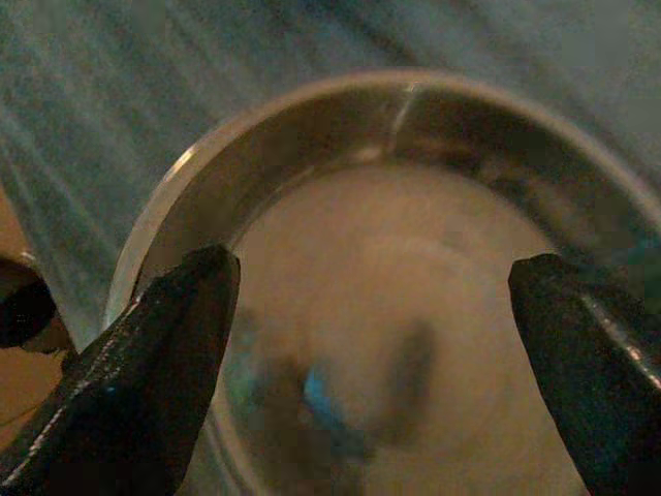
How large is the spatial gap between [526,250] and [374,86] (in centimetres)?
7.6

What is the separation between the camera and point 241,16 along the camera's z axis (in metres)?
0.167

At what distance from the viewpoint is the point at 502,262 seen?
0.141 m

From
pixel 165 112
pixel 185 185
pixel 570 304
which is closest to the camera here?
pixel 570 304

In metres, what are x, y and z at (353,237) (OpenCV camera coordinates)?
(0.009, -0.002, 0.140)

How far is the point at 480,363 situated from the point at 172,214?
0.341 feet

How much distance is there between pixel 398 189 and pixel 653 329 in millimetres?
93

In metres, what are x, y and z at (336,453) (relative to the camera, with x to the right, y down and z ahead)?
(0.002, 0.061, 0.119)

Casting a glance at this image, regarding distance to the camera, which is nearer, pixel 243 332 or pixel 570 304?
pixel 570 304

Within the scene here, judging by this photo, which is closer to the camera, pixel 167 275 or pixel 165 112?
pixel 167 275

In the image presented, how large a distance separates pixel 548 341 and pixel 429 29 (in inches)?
5.67

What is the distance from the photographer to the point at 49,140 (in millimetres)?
143

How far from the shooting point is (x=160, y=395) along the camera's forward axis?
0.203ft

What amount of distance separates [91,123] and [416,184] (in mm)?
117

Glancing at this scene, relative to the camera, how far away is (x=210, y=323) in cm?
8.1

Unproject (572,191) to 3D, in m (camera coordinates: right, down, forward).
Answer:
(0.083, -0.017, 0.140)

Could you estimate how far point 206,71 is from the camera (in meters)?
0.157

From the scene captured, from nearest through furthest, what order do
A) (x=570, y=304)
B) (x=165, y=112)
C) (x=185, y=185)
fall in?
(x=570, y=304) → (x=185, y=185) → (x=165, y=112)

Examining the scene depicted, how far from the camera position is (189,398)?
0.071 meters

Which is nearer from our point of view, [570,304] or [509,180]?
[570,304]

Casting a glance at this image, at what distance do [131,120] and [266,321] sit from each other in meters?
0.087

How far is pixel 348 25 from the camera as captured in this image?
6.71 inches

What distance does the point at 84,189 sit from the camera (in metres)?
0.138
